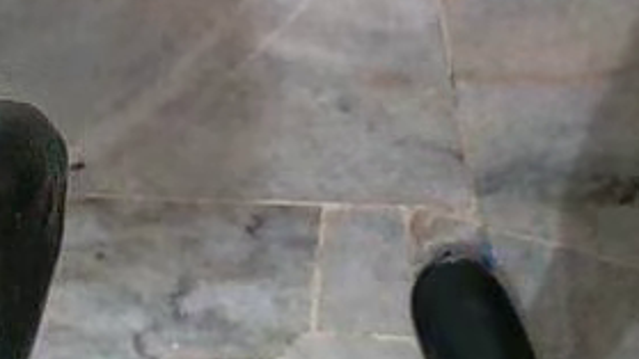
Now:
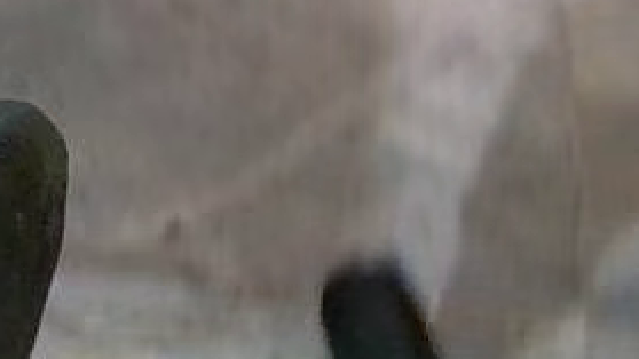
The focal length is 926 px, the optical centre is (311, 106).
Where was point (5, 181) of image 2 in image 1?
on the gripper
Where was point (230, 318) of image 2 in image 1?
[139, 242]
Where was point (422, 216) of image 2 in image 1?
[307, 119]
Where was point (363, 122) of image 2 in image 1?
[240, 39]
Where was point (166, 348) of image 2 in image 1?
[84, 278]
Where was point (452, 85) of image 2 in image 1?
out of view
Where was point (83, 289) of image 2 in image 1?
hidden
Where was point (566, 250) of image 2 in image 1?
[450, 132]
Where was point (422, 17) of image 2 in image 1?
out of view
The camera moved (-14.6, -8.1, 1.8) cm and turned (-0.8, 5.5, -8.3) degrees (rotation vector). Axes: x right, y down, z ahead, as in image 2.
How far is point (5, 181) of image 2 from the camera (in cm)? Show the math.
Same point in image 1: it moves with the camera, so can't triangulate
Depth: about 8.3 cm
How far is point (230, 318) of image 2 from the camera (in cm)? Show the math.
Same point in image 1: (139, 242)
Lens distortion: small
Corrected for the turn = (139, 242) rotated by (0.8, -5.5, 8.3) degrees = (28, 199)
Shift in x = 28 - 230 = -202 px
Pixels from centre = 28 - 311 = -283 px
Depth = (focal length * move right - pixels from centre * move ahead) / shift = (926 * (-14.6) - (-283) * 1.8) / (-202) = (-13519.6 - (-509.4)) / (-202) = -13010.2 / (-202) = 64.4 cm
